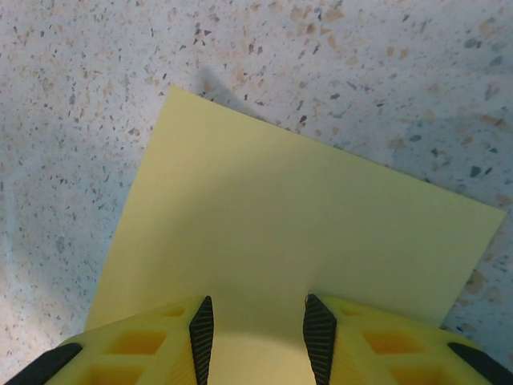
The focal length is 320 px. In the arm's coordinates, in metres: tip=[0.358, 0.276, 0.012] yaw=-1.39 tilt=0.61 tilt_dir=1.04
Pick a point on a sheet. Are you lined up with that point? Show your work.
Sheet: pixel (296, 224)
Going straight down, the gripper lands at: (269, 306)
Offset right in the image ≈ 0.009 m
Offset up in the image ≈ 0.027 m
Image right, in the arm's axes = (cos(yaw), sin(yaw)) = (cos(-1.39), sin(-1.39)) = (0.180, -0.984)
Image up, in the arm's axes = (-sin(yaw), cos(yaw)) = (0.984, 0.180)
Move = offset right · image right + offset up · image up = 0.009 · (0.180, -0.984) + 0.027 · (0.984, 0.180) = (0.028, -0.004) m
New position = tip + move = (0.358, 0.276) + (0.028, -0.004) = (0.386, 0.272) m
Distance to move = √(0.028² + (-0.004)²) = 0.028 m
Lined up (within 0.02 m)? 0.028 ≥ 0.02, so no
